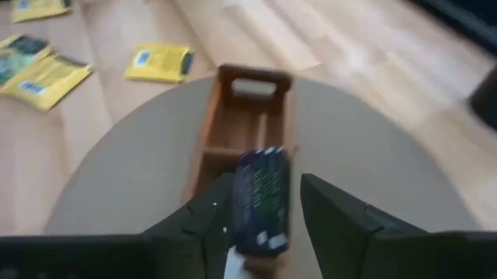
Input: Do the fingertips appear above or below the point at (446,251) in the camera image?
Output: above
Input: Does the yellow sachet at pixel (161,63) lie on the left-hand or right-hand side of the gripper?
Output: left
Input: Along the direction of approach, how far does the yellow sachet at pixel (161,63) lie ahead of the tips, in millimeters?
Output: about 234 millimeters
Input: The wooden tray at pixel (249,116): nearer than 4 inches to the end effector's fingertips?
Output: no
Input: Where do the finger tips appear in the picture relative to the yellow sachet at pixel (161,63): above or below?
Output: below
